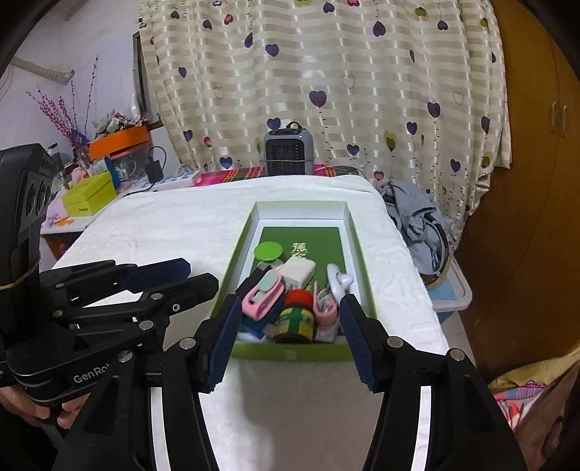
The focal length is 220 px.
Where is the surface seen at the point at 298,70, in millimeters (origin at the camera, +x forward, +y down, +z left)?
(587, -581, -32)

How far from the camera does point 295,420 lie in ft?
0.44

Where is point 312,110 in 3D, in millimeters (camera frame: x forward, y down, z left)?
(676, -460, -82)

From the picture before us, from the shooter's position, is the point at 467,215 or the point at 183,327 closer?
the point at 183,327

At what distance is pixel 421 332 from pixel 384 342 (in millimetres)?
155

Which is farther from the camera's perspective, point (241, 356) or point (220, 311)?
point (241, 356)

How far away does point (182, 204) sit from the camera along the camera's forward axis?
45.4 centimetres

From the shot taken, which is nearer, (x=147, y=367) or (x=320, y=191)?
(x=147, y=367)

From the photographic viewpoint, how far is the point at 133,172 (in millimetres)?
757

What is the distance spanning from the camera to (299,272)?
23.8 centimetres

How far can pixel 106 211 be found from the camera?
1.643 feet

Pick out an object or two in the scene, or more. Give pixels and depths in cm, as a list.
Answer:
- white hook (339, 281): 19.5 cm
- green box (290, 353): 16.9 cm
- red-capped bottle (295, 319): 18.0 cm
- pink clip (261, 295): 20.0 cm
- grey heater (288, 149): 46.1 cm
- green round lid (268, 251): 26.0 cm

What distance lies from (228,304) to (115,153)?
3.184 feet

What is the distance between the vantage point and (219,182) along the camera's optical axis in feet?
1.93

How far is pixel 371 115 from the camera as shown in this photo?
649 millimetres

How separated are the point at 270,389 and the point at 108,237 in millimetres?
471

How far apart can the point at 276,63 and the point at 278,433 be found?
845 millimetres

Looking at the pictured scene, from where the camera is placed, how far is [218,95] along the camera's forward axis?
24.24 inches
